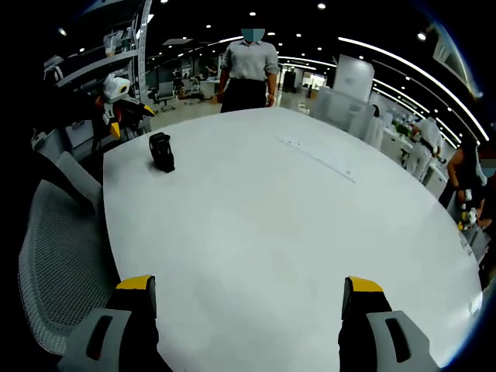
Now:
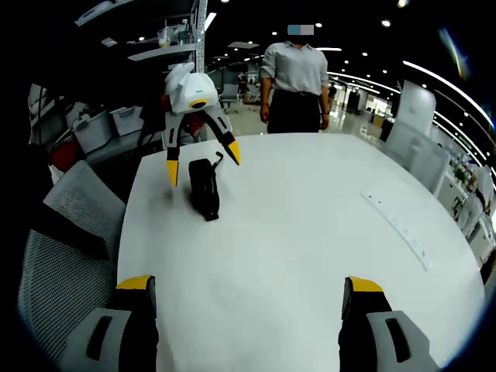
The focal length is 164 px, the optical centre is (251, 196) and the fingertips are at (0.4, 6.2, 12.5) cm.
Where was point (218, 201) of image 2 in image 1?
[173, 159]
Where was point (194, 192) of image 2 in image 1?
[155, 159]
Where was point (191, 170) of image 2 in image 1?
[153, 143]
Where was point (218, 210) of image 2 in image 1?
[174, 165]
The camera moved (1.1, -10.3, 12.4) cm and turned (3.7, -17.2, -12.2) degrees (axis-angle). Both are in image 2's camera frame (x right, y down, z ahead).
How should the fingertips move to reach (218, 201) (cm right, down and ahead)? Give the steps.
In image 1: (173, 159)
Lens distortion: too large to triangulate
Depth by eye: about 29.7 cm
Right of the camera = (x - centre x) * depth / focal length = (218 - 251) * 29.7 / 164 = -6.0 cm
Down from the camera = (y - centre y) * depth / focal length = (201 - 196) * 29.7 / 164 = 0.9 cm
Offset = (right, down, depth) - fingertips = (-6.0, 0.9, 29.7) - (0.4, 6.2, 12.5) = (-6.4, -5.3, 17.2) cm
Between the fingers? no
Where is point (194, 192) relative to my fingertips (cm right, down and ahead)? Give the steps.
In image 1: (155, 159)
Lens distortion: too large to triangulate
Depth by eye: about 30.3 cm
Right of the camera: about -10.8 cm
Down from the camera: about -0.7 cm
Offset = (right, down, depth) - fingertips = (-10.8, -0.7, 30.3) - (0.4, 6.2, 12.5) = (-11.2, -6.9, 17.8) cm
Between the fingers? no
